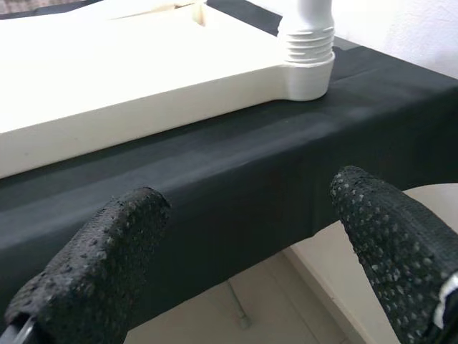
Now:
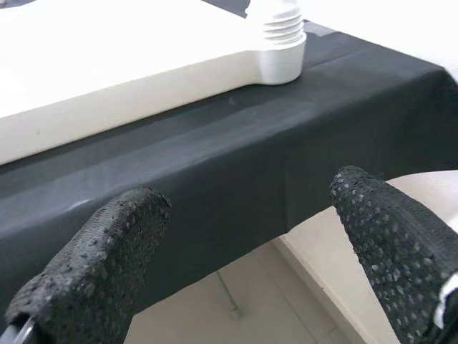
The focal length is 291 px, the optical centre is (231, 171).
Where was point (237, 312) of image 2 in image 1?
[245, 320]
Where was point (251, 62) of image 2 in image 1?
[278, 79]
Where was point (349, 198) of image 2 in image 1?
on the gripper
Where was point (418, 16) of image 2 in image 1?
[439, 35]
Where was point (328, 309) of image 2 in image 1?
[337, 320]
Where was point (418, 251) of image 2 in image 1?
on the gripper
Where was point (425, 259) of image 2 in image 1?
on the gripper
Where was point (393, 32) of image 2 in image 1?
[413, 50]
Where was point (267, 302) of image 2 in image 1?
[275, 311]
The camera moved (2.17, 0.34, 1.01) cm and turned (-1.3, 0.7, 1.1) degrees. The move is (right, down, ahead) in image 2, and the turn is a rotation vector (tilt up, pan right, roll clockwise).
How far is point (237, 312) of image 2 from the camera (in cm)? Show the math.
Match in image 1: (245, 320)
Lens distortion: small
Without the rotation = (245, 320) rotated by (1.3, -0.7, -1.1) degrees = (244, 311)
Parallax in x = 244 - 237 = 7 px, too small to triangulate
Depth by eye ≈ 78.5 cm
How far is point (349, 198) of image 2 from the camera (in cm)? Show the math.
Match in image 1: it moves with the camera, so can't triangulate
Depth by eye ≈ 8.8 cm
